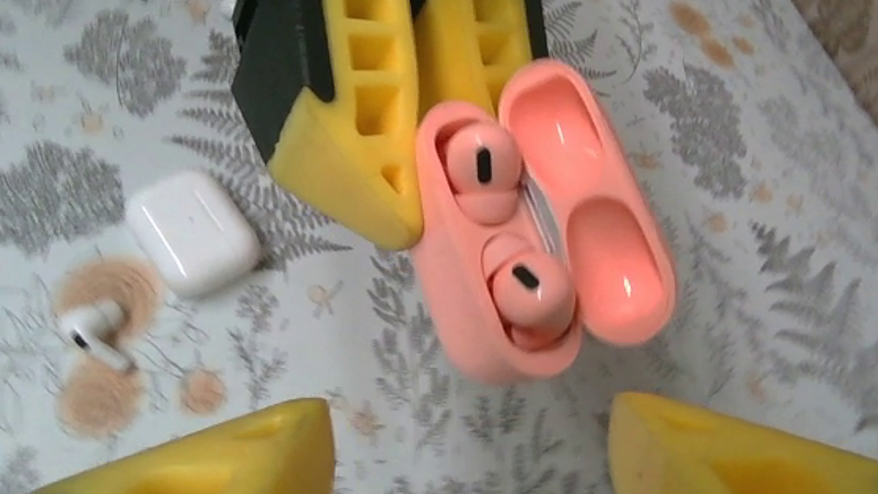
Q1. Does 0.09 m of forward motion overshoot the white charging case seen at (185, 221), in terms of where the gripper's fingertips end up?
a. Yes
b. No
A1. b

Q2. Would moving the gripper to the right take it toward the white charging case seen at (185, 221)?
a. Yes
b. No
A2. b

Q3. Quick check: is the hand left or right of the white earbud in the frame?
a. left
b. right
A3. b

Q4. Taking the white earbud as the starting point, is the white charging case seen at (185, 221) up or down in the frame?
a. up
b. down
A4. a

